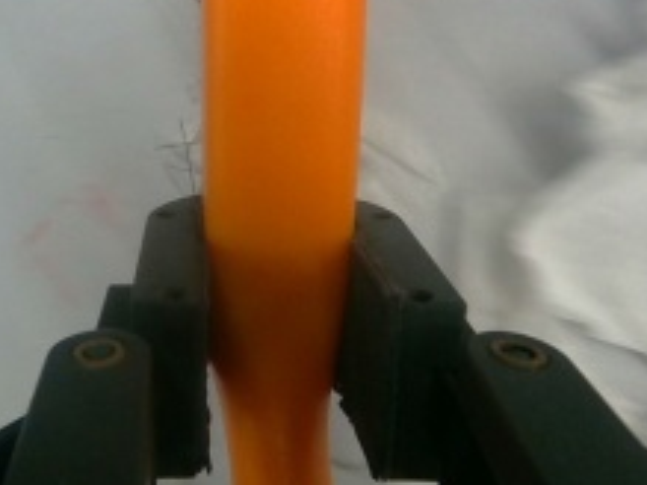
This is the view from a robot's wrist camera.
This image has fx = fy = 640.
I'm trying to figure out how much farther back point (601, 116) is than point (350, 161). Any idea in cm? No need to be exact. 6 cm
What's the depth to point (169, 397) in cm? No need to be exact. 8 cm
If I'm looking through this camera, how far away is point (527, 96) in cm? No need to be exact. 15 cm
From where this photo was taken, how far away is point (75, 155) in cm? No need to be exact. 16 cm
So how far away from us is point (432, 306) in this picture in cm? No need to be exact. 8 cm
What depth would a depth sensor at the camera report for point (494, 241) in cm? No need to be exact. 15 cm
